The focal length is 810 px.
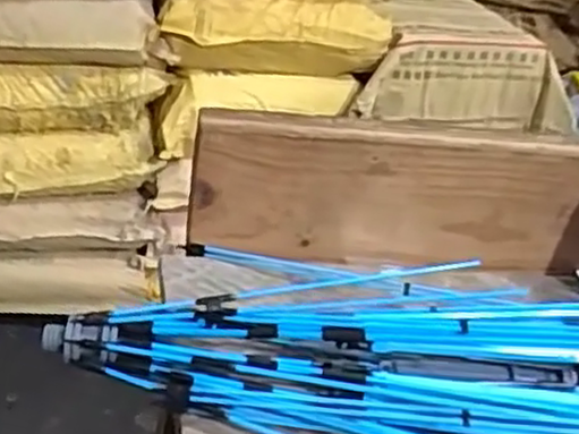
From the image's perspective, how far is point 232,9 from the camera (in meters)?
1.387

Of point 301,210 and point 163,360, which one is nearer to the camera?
point 163,360

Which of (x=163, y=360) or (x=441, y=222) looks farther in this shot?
(x=441, y=222)

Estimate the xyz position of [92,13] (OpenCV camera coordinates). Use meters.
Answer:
(-0.328, -0.340, 1.312)

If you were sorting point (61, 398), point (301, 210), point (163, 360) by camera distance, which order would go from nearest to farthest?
point (163, 360) → point (301, 210) → point (61, 398)

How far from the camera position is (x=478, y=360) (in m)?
0.423

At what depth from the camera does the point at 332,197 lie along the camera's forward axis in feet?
1.725

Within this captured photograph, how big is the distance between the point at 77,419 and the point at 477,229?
39.44 inches

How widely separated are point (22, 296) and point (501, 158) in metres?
1.171

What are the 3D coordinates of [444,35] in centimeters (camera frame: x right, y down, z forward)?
(27.5, -32.4, 147.0)

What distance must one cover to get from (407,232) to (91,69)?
3.135 feet

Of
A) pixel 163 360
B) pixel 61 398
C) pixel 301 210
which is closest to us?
pixel 163 360

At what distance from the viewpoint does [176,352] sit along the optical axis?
398 mm

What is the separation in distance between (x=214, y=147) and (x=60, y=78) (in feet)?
3.188

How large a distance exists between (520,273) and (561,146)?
10.3cm

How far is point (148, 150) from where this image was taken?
1.458 meters

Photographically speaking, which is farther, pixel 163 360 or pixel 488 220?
pixel 488 220

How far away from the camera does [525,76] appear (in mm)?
1511

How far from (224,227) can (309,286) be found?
6.6cm

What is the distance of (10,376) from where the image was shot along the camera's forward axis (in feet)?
4.633

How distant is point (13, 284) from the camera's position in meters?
1.484

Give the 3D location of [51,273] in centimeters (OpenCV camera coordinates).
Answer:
(-44.4, 10.6, 149.1)

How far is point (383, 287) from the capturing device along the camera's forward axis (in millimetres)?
506
